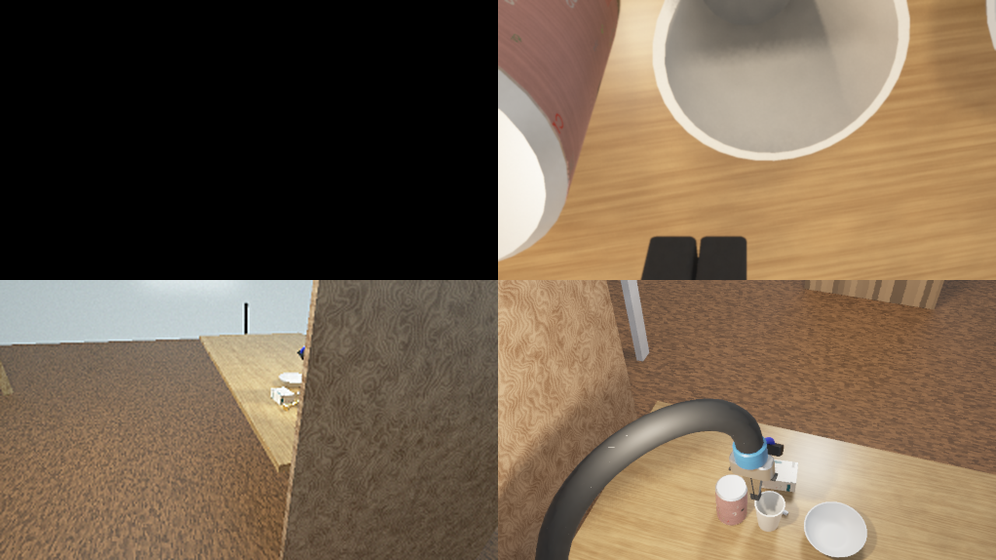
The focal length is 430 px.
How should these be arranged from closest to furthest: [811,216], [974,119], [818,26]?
1. [818,26]
2. [974,119]
3. [811,216]

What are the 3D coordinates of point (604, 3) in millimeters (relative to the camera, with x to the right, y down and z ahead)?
(-52, -50, 156)

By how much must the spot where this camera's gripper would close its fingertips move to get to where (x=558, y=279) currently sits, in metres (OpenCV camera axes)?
(-0.116, 0.066, 0.194)

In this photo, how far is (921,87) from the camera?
22.8cm

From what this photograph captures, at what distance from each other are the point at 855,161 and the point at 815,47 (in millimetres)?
113

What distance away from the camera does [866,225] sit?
291 millimetres

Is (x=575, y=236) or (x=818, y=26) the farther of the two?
(x=575, y=236)

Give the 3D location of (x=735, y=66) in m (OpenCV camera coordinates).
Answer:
(-0.004, -0.028, 0.166)

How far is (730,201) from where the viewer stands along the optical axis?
0.261 m

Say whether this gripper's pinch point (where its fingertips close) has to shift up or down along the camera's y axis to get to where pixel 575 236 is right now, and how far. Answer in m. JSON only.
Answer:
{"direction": "down", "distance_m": 0.033}

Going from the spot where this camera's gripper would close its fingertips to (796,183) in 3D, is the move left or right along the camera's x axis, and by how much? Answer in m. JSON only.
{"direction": "right", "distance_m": 0.040}

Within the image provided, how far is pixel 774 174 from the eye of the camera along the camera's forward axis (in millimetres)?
252

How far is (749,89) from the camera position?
0.517ft

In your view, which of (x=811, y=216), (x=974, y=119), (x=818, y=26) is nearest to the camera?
(x=818, y=26)

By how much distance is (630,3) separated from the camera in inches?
7.20

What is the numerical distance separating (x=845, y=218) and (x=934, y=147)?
7.3cm

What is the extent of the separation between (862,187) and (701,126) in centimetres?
16.8

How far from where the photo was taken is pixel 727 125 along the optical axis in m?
0.138

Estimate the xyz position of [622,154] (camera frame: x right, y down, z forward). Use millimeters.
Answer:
(-67, 7, 230)

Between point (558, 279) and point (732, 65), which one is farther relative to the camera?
point (558, 279)

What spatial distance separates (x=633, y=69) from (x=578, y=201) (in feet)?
0.304

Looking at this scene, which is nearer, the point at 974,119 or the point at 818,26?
the point at 818,26

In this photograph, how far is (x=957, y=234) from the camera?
0.310 metres

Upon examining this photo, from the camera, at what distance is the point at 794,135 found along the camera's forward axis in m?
0.140

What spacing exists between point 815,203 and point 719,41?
0.138 meters

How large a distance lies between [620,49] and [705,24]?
4.7 cm

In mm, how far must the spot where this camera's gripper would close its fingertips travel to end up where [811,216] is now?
195
